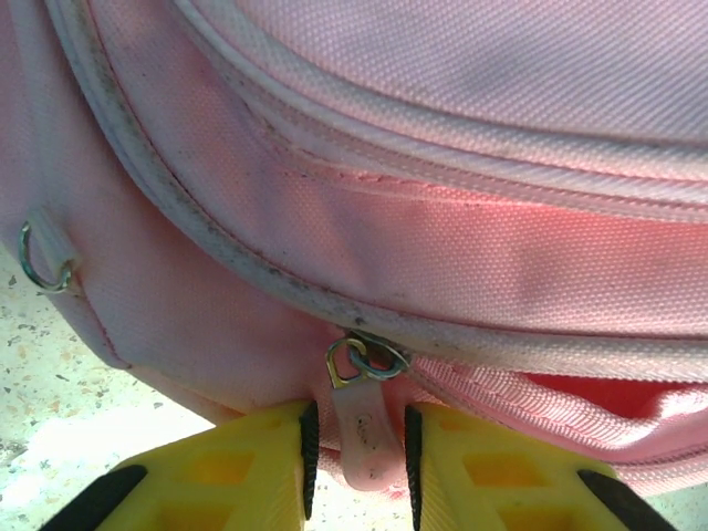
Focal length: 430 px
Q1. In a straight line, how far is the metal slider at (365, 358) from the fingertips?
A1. Close to 21 mm.

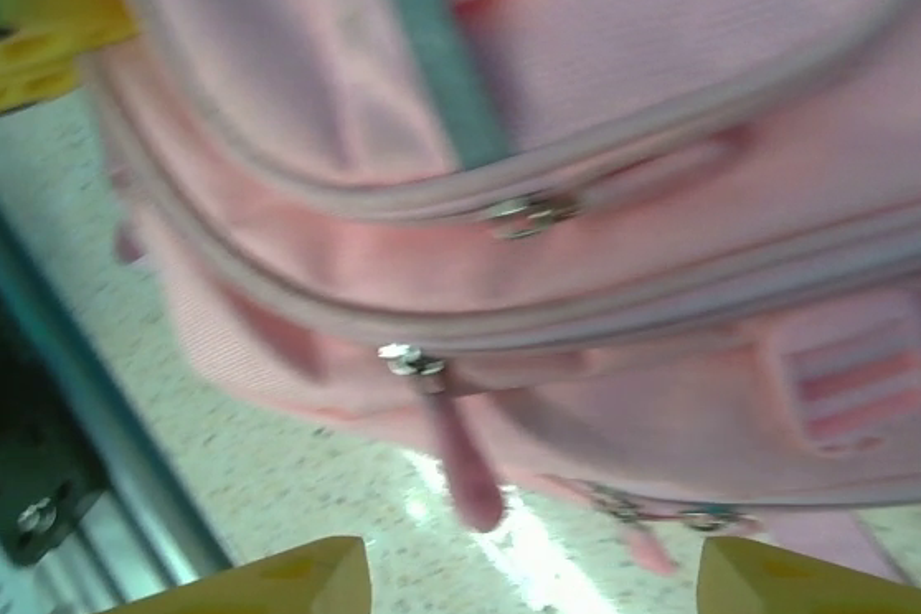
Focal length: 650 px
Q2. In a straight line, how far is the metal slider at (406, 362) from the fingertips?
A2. Close to 61 mm.

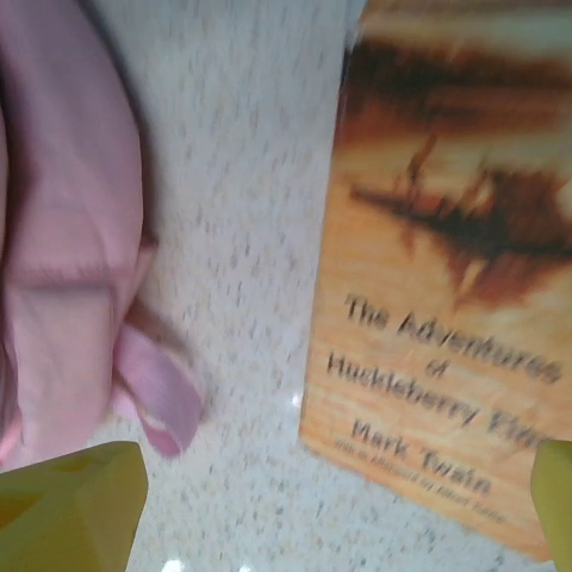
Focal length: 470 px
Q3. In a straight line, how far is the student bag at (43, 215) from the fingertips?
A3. Close to 170 mm.

